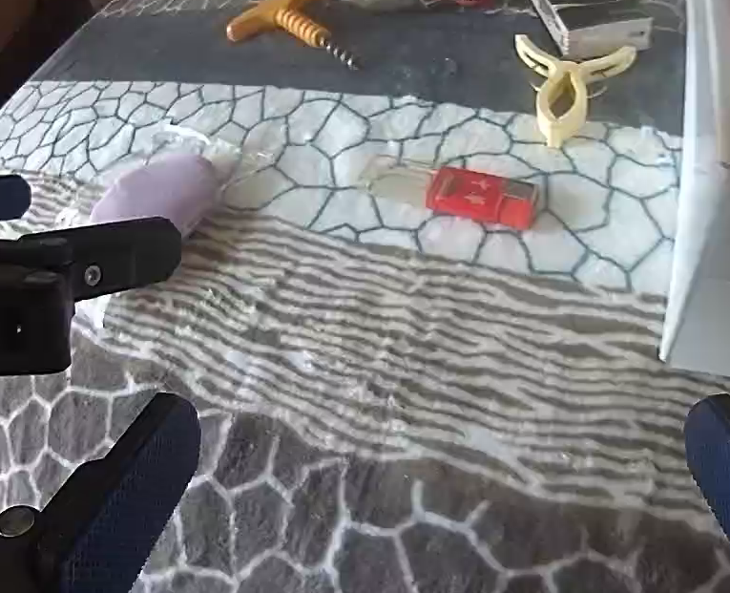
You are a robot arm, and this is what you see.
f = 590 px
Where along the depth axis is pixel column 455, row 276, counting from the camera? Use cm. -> roughly 23.1 centimeters
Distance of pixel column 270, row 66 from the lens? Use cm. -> roughly 34.4 centimeters
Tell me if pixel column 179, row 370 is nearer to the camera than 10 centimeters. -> no
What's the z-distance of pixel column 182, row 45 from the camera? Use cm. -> roughly 39.0 centimeters
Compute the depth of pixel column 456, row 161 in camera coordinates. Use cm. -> roughly 26.5 centimeters
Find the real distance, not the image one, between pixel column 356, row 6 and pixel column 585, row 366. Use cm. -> roughly 27.1 centimeters
